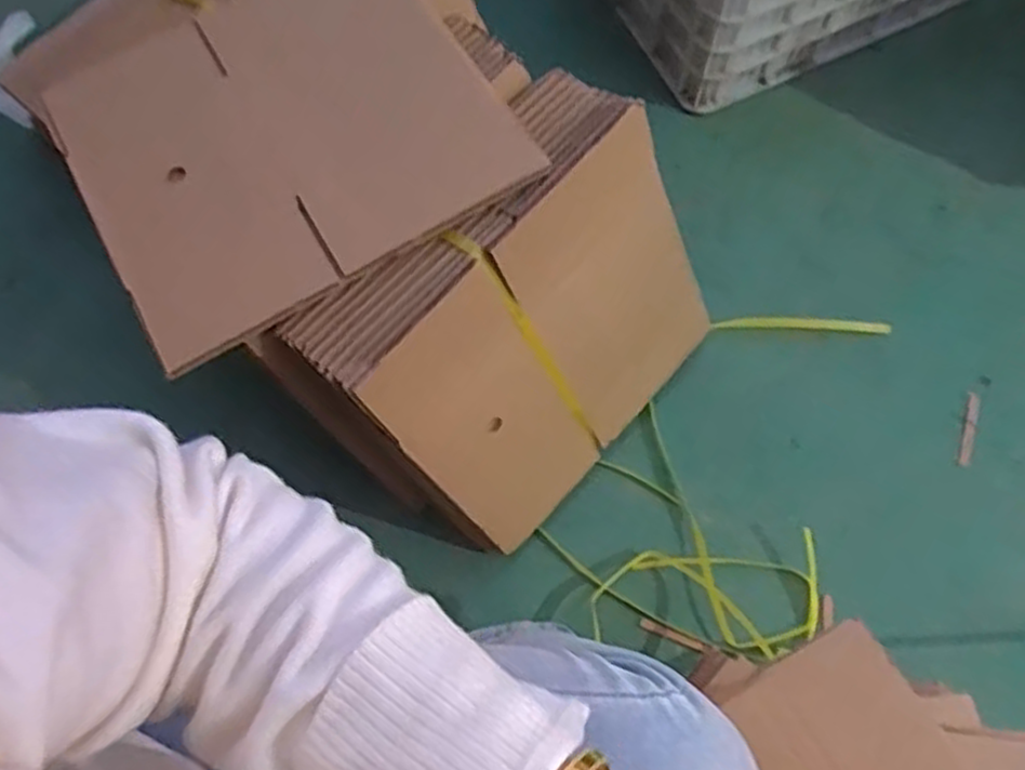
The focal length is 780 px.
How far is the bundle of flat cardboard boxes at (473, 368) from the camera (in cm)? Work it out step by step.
Edges: (645, 107), (326, 429)
Actual span ≈ 43.9 cm
Apparent span = sqrt((645 - 326)^2 + (429 - 107)^2) = 453 px
Distance = focal length * actual span / apparent span = 780 * 43.9 / 453 = 75.6 cm
